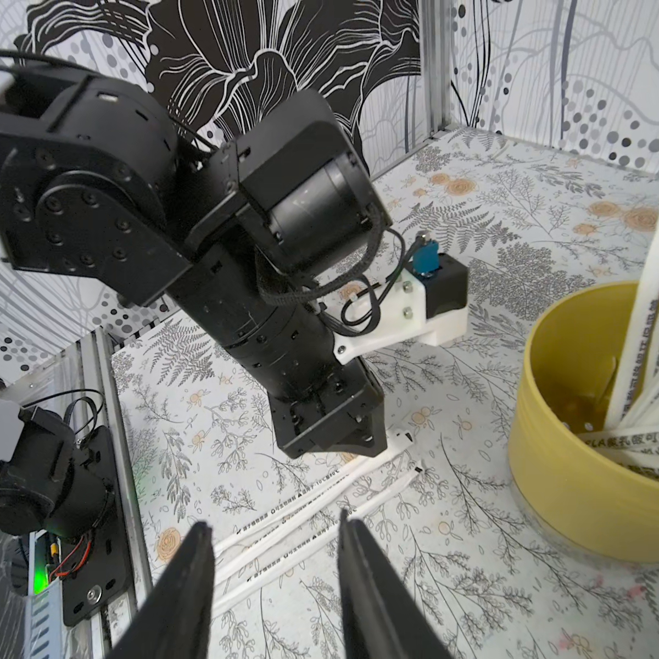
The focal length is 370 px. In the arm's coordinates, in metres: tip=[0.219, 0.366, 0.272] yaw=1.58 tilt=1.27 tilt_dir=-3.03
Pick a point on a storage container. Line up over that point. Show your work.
Storage container: pixel (582, 467)
Spot straight below the gripper: below the picture
Gap right in the picture: about 0.116 m
Gap up in the picture: about 0.051 m
Picture right, in the arm's axes = (cos(yaw), sin(yaw)) = (cos(1.58), sin(1.58)) = (-0.009, 1.000)
Picture up, in the arm's axes = (-sin(yaw), cos(yaw)) = (-1.000, -0.009)
Move = gap right * picture right + gap up * picture up = 0.116 * (-0.009, 1.000) + 0.051 * (-1.000, -0.009) = (-0.052, 0.116) m
Target = tip + move = (0.219, 0.366) + (-0.052, 0.116) = (0.167, 0.482) m
Distance to move = sqrt((-0.052)^2 + 0.116^2) = 0.127 m
Lined up before moving (within 0.02 m)? 0.127 >= 0.02, so no
